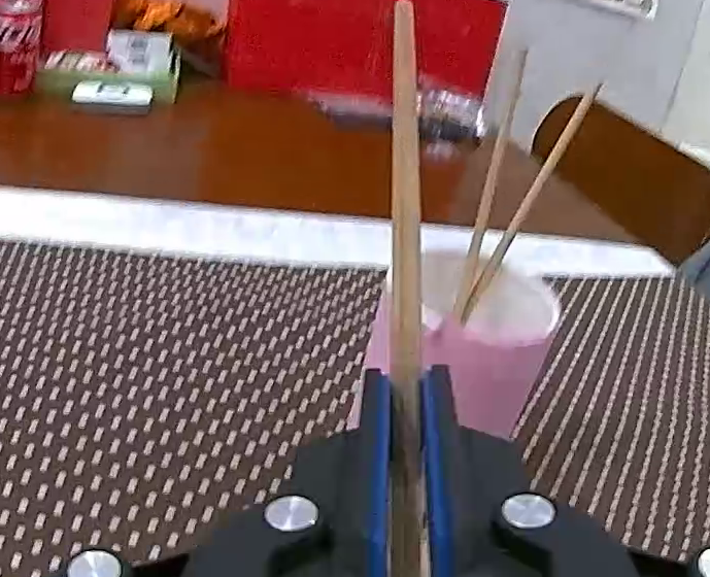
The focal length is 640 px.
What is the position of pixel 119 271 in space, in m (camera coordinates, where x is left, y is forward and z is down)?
(0.163, 0.419, -0.009)

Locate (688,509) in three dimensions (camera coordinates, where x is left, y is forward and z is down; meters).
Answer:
(-0.194, 0.324, 0.136)

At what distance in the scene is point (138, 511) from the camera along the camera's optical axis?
0.266 metres

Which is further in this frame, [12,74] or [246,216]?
[12,74]

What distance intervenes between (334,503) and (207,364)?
0.292 metres

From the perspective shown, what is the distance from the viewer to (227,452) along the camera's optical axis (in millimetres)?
310

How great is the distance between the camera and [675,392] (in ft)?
1.402

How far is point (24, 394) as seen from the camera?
30.4cm

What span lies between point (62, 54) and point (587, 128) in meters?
0.857

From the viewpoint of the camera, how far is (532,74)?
1184mm

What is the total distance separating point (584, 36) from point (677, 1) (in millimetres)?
266

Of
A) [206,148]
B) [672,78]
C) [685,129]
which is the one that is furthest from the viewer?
[685,129]

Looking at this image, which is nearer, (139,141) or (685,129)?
(139,141)

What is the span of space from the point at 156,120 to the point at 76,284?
0.361 meters

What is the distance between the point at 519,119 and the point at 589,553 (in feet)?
4.136

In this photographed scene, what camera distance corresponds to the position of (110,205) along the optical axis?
490 millimetres

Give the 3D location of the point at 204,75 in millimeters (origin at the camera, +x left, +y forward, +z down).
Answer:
(232, 906, -317)

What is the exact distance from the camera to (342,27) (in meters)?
0.852

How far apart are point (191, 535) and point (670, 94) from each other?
1419 millimetres

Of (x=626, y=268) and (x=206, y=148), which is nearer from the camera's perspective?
(x=626, y=268)

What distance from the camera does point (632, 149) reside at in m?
0.928

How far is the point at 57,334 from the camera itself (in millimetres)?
350

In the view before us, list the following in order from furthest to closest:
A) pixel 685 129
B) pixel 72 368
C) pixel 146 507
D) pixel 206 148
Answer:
pixel 685 129 → pixel 206 148 → pixel 72 368 → pixel 146 507
